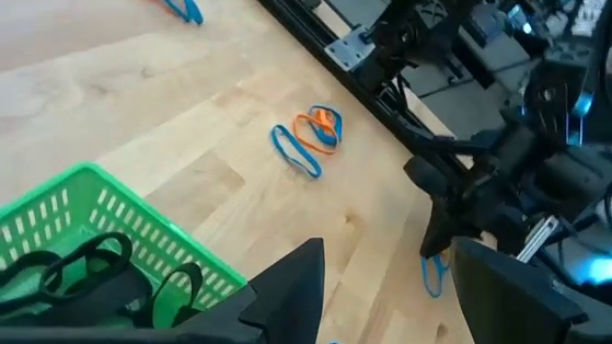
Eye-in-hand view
Dragging the green basket seen at (81, 205) to the right in the image: away from the centre or toward the centre?
=> toward the centre
Relative to the green basket seen at (81, 205), is steering to the left a move away from or toward it?
=> toward
